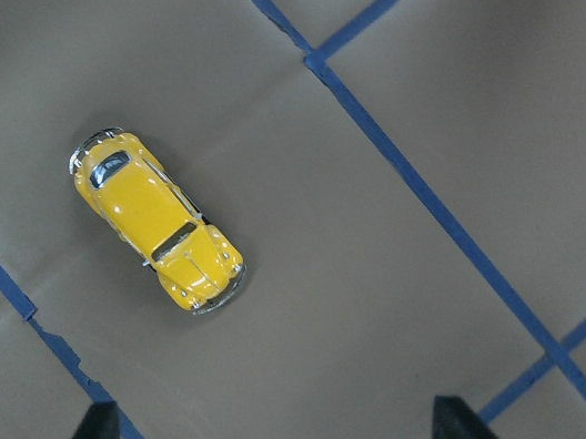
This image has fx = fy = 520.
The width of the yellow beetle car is 4cm.
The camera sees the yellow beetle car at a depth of 29cm.
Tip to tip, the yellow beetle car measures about 13cm.
